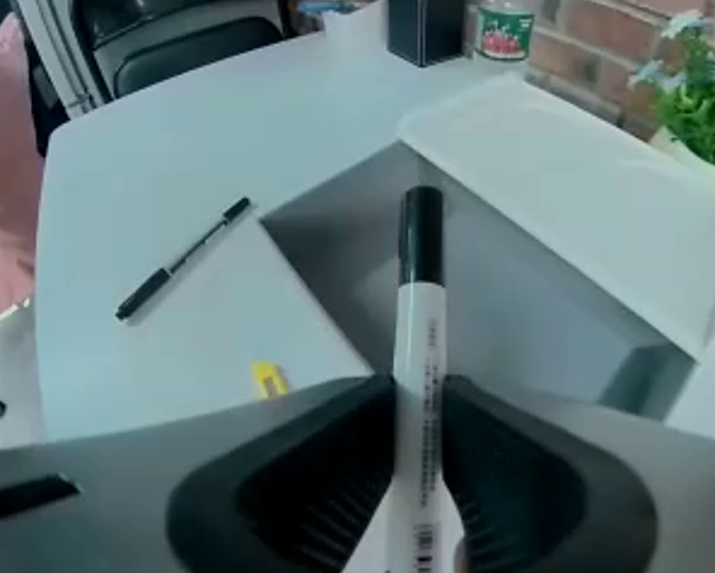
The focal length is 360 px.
By what amount is the spot at pixel <650, 49> deeper than the box lid @ <580, 199>, in inches? Return JSON. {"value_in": 2.4}
By what amount is the spot at pixel <508, 10> deeper than the spot at pixel <576, 112>, in inches? Return JSON. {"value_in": 1.6}
By what amount is the spot at pixel <283, 286> deeper than the black cap @ <421, 238>, in inches? Return JSON. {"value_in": 5.8}
